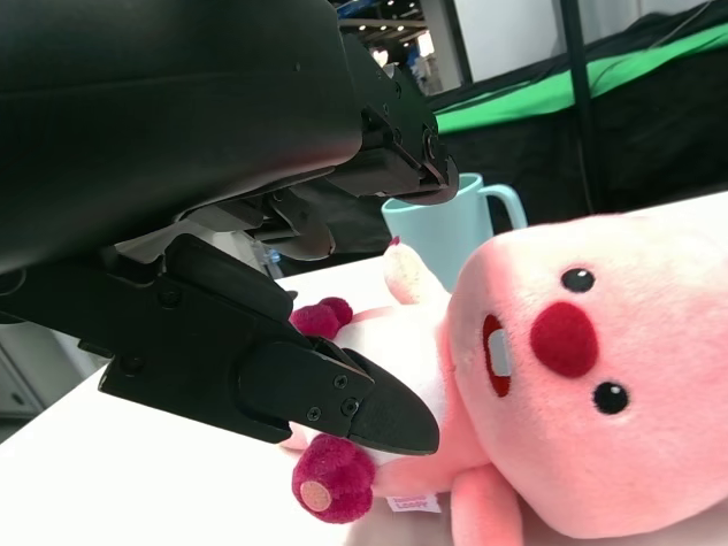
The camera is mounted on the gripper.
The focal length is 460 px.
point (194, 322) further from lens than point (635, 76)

no

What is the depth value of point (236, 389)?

approximately 9.4 centimeters

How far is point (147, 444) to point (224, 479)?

approximately 10.7 centimeters

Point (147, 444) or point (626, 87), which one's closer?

point (147, 444)

